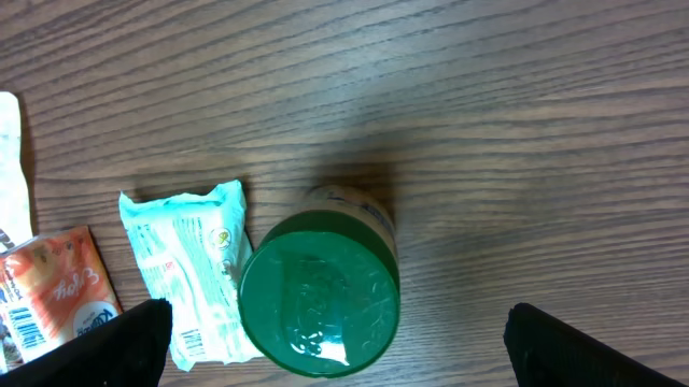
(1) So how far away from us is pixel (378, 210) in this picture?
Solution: 190 mm
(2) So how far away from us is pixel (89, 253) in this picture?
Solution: 230 mm
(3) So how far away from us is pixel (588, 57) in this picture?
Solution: 180 mm
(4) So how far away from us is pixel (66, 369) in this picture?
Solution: 61 mm
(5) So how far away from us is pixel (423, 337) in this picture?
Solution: 227 mm
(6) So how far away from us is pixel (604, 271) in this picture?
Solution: 205 mm
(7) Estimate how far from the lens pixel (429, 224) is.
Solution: 209 mm
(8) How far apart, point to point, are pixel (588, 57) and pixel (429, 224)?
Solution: 121 mm
